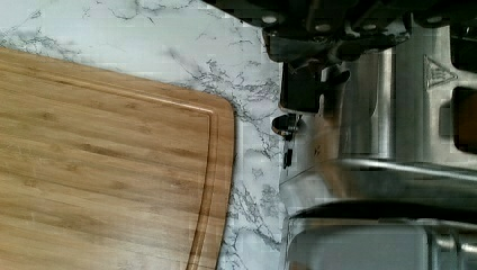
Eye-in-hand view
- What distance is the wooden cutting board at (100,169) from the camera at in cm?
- About 34 cm
